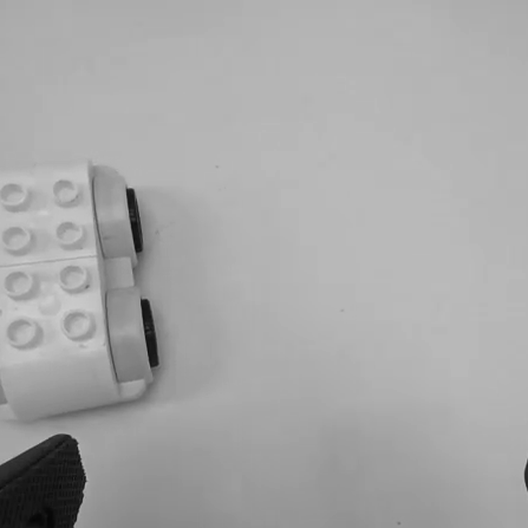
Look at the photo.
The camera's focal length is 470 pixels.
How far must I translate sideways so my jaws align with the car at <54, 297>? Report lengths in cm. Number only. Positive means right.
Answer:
-8.1
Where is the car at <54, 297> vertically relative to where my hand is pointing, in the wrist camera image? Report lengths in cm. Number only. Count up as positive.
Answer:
0.5
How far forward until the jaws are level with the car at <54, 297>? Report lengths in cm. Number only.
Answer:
6.3
